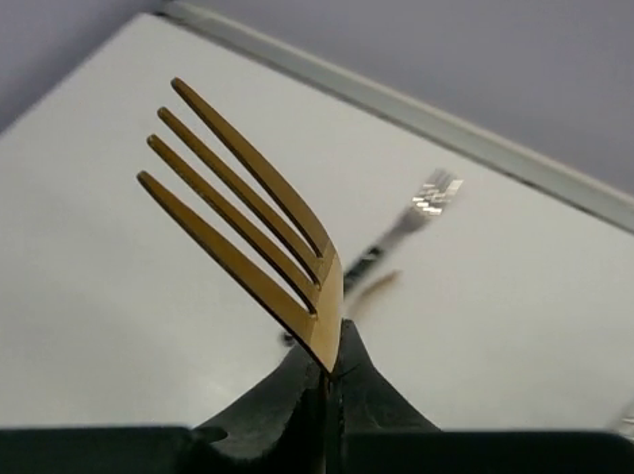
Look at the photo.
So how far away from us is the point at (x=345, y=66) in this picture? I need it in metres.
0.597 m

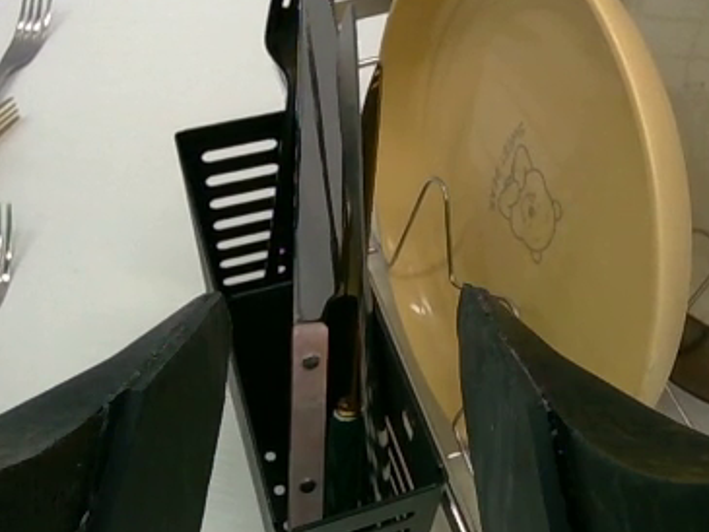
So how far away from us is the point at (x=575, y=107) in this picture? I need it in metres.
0.244 m

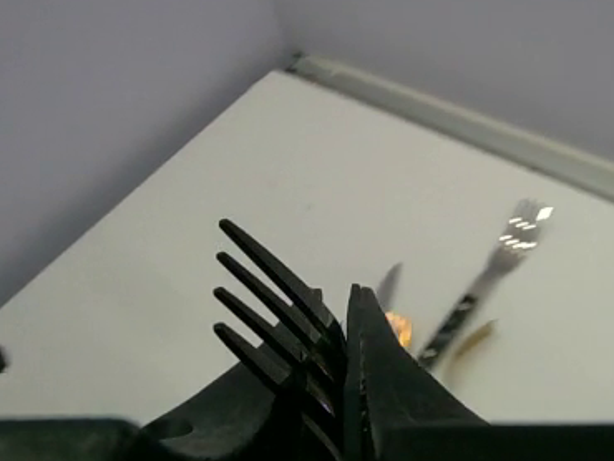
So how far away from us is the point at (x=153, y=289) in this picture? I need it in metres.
0.601 m

